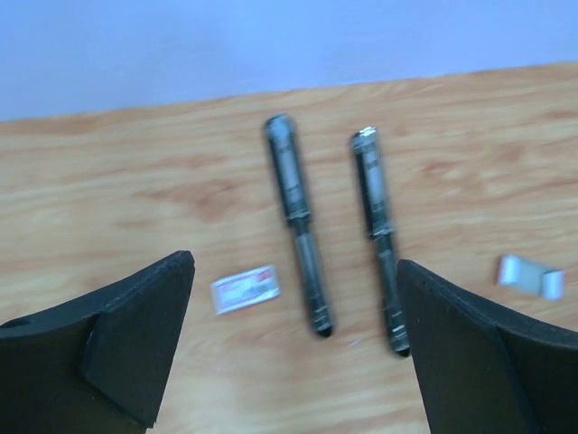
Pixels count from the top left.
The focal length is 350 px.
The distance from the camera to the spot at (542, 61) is 536 mm.
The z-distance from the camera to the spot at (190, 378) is 388 mm.
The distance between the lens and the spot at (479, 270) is 441 mm.
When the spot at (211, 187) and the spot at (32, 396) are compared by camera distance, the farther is the spot at (211, 187).
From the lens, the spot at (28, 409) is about 64 mm away.
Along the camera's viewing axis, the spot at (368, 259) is 438 mm out.
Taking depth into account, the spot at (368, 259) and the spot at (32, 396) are 400 mm apart.
